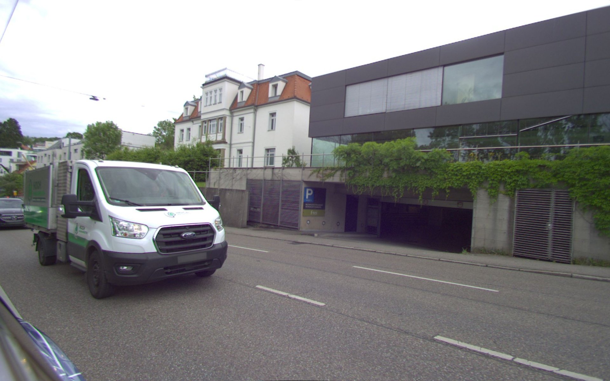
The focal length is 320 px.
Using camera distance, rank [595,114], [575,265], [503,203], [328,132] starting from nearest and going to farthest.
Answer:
1. [575,265]
2. [503,203]
3. [595,114]
4. [328,132]

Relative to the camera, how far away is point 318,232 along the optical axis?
17028mm

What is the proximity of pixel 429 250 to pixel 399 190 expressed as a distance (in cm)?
302

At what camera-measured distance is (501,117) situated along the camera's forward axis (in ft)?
49.1

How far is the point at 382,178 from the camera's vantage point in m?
13.5

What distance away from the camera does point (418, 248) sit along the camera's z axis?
15.0m

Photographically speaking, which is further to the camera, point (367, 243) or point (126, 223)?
point (367, 243)

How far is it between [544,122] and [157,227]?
16.5 meters

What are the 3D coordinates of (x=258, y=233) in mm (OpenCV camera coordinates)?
(-2098, 2142, 15790)

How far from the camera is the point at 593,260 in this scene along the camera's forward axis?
29.8ft

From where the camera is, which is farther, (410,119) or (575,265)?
(410,119)

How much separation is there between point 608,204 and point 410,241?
393 inches

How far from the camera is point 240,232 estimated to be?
1638 cm

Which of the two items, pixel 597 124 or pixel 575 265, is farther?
pixel 597 124

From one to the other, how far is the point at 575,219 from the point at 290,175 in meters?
11.8

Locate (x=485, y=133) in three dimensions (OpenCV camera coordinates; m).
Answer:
(9.07, -2.67, 15.49)

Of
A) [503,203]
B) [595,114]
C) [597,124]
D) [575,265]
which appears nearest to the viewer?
[575,265]

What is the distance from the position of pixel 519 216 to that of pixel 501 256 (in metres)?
1.53

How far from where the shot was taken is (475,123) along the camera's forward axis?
627 inches

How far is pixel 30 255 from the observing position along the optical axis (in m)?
7.69

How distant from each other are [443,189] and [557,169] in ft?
15.5

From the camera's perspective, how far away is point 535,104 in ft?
46.4

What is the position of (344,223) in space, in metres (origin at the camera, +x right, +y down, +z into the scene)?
(2.65, 1.94, 18.91)
